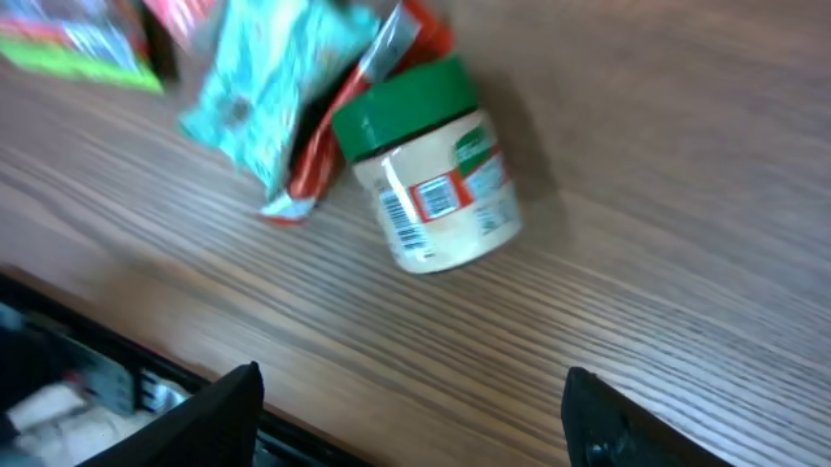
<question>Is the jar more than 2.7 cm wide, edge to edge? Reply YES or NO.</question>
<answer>YES</answer>
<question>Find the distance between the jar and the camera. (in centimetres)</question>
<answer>16.8</answer>
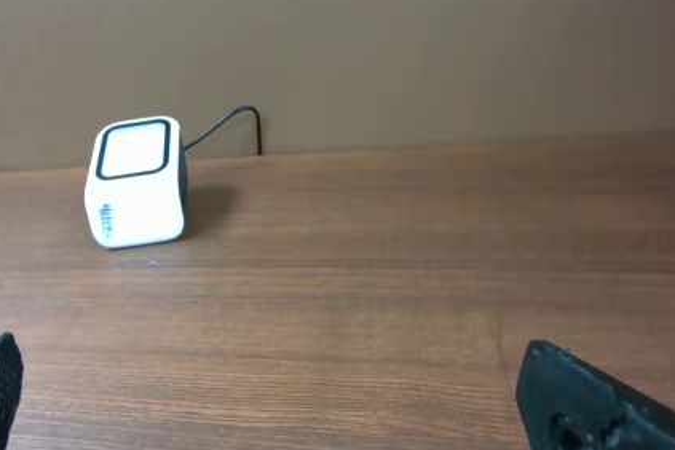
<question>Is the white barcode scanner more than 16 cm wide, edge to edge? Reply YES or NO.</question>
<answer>NO</answer>
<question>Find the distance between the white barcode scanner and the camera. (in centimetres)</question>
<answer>47.5</answer>
